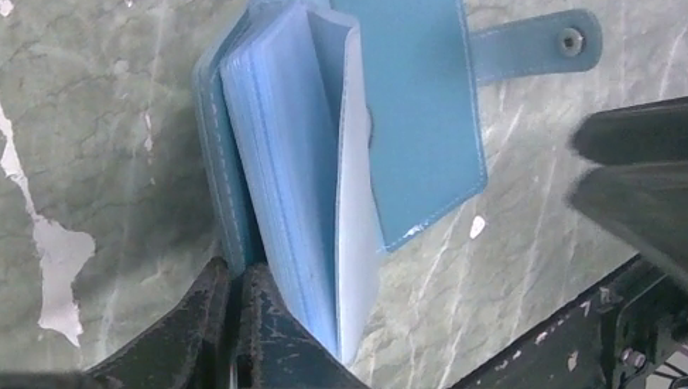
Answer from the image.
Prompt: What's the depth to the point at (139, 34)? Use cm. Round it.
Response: Approximately 16 cm.

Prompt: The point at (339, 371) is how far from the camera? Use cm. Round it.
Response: Roughly 8 cm from the viewpoint.

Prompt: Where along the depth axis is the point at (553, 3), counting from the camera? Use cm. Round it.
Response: The depth is 27 cm.

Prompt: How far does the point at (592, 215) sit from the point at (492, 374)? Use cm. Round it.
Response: It's about 16 cm.

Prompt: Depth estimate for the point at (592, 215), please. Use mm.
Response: 171 mm, roughly.

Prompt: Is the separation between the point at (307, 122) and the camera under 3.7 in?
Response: no

